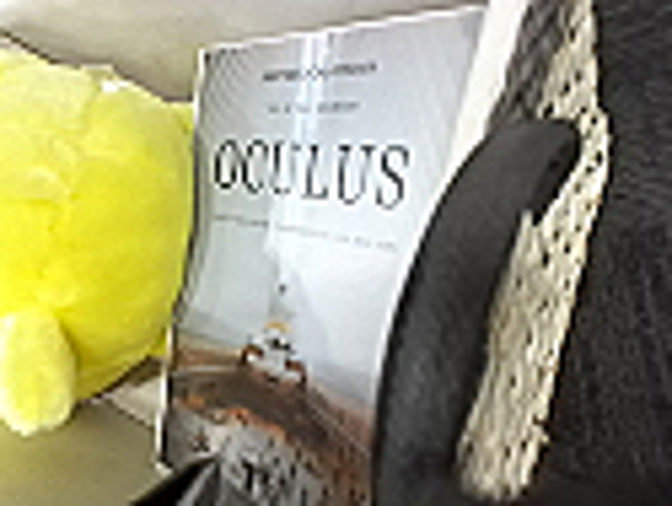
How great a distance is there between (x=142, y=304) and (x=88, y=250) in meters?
0.05

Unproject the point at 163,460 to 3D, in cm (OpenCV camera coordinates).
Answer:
(-10.9, 13.2, 28.9)

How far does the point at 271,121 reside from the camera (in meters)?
0.24

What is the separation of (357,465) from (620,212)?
0.19 meters

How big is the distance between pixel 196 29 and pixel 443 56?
145 mm

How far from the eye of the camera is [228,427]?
257 millimetres

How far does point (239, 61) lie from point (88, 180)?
0.10 metres

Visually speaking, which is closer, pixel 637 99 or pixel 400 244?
pixel 400 244

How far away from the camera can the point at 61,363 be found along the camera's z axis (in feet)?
0.73

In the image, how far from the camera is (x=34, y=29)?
0.29 meters

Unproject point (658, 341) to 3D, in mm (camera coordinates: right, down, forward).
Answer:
(155, 43, 240)

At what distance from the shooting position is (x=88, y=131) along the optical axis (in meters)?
0.22

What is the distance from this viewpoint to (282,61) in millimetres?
231

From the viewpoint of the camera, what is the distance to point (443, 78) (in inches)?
7.28

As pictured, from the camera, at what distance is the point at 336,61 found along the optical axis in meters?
0.21

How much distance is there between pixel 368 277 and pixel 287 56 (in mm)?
115

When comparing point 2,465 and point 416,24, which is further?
point 2,465

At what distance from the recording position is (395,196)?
197 millimetres

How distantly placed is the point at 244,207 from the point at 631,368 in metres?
0.21

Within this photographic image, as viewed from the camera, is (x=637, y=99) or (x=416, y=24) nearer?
(x=416, y=24)

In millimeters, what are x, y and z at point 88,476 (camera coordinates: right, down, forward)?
(-145, 131, 262)
